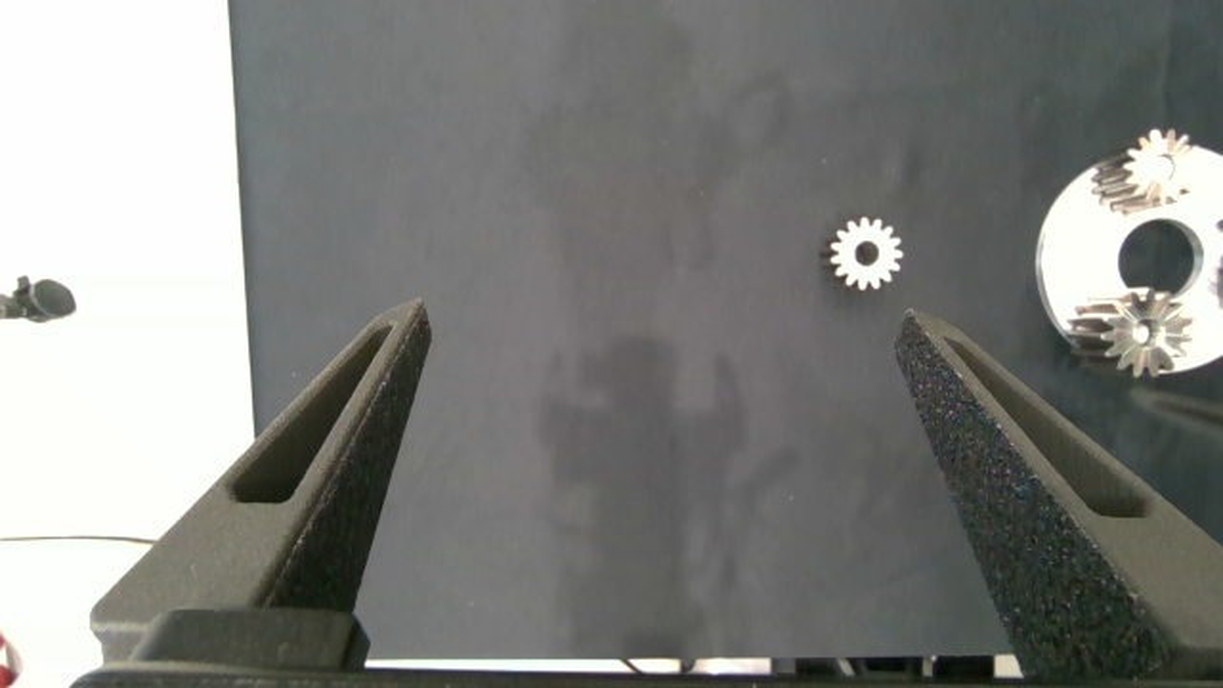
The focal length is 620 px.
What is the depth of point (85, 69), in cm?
41.9
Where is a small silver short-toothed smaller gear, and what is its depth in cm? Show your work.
Position in the image: (1128, 327)
Opposite edges: (1084, 305), (1182, 348)
Span in the image = sqrt((1182 - 1084)^2 + (348 - 305)^2) = 107 px
Actual span: about 6.3 cm
Depth = focal length * actual span / span in the image = 620 * 6.3 / 107 = 36.5 cm
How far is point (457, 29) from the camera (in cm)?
40.3
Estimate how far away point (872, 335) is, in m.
0.397
